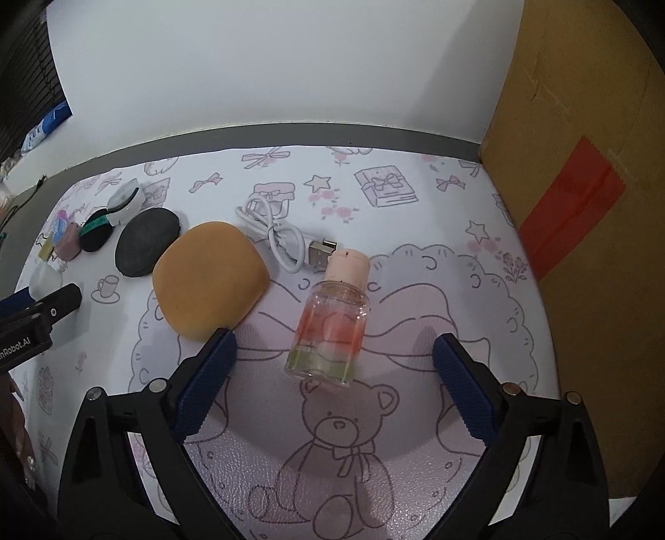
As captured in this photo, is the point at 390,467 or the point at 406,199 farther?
the point at 406,199

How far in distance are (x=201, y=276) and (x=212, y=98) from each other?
20.3 centimetres

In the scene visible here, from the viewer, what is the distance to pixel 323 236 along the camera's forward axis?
151 millimetres

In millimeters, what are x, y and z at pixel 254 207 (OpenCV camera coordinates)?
(-54, -37, 164)

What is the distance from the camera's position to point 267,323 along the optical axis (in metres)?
0.122

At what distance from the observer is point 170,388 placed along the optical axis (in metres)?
0.064

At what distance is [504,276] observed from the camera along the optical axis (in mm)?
138

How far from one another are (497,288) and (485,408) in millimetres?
94

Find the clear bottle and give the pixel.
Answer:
[328, 327]

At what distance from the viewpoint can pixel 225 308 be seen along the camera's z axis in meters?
0.112

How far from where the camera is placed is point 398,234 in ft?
0.503

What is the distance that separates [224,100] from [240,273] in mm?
201

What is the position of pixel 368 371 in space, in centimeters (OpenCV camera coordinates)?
(1.6, 5.0, 11.1)

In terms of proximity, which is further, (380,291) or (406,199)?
(406,199)

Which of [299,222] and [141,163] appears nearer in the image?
[299,222]

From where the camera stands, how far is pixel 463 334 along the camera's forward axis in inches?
4.69

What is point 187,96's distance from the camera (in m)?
0.193

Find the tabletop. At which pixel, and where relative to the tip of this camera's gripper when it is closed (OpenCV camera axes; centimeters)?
[415, 232], offset (5.0, -5.6, 2.5)

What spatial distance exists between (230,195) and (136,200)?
0.269 ft
